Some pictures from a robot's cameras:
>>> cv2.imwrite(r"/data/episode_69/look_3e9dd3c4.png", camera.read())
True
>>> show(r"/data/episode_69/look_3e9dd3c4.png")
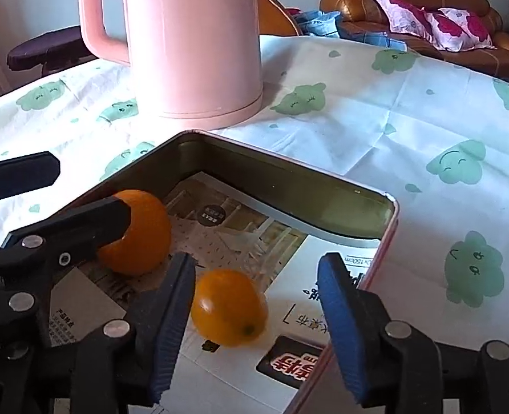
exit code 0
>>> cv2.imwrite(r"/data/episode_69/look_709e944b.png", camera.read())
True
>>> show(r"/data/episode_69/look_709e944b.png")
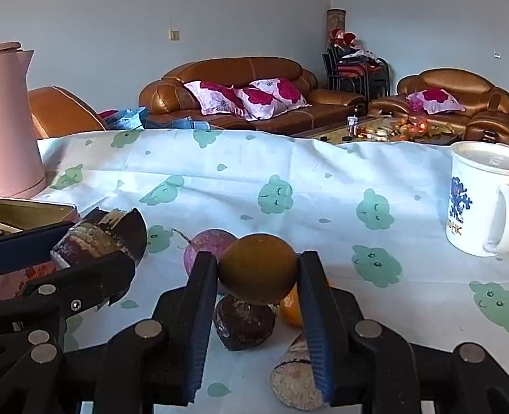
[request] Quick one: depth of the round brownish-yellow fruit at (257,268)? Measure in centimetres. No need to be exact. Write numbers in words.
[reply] Twelve centimetres
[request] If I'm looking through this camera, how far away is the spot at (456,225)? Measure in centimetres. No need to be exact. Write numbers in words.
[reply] Thirty-one centimetres
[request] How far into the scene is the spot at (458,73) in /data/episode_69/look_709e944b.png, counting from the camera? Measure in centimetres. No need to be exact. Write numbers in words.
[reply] Three hundred ten centimetres
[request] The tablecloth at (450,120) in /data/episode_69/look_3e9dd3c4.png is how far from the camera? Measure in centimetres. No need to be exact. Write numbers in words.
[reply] Twenty-nine centimetres
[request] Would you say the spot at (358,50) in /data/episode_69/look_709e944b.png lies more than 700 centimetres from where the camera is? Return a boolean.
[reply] False
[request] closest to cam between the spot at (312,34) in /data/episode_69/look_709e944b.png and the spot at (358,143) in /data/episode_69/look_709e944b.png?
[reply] The spot at (358,143) in /data/episode_69/look_709e944b.png
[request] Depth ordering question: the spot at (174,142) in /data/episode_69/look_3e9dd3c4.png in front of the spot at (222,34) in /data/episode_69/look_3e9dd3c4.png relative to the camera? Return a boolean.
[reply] True
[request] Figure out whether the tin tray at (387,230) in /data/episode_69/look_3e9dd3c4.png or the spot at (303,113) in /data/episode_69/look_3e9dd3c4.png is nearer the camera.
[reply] The tin tray at (387,230) in /data/episode_69/look_3e9dd3c4.png
